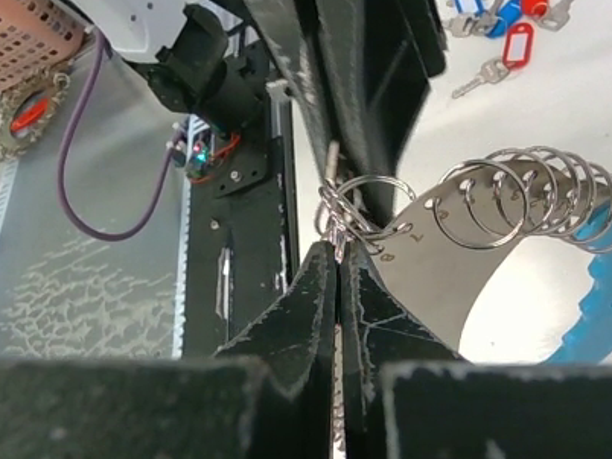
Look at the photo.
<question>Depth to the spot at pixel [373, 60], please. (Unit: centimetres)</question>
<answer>approx. 19.6 centimetres</answer>
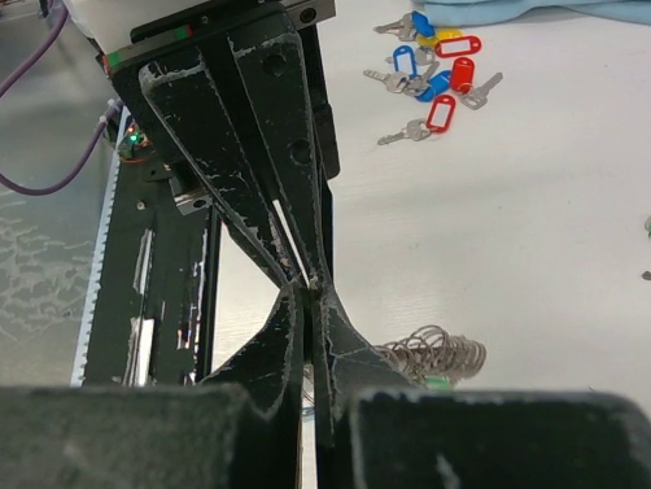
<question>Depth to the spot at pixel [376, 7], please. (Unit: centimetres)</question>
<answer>approx. 59.7 centimetres</answer>
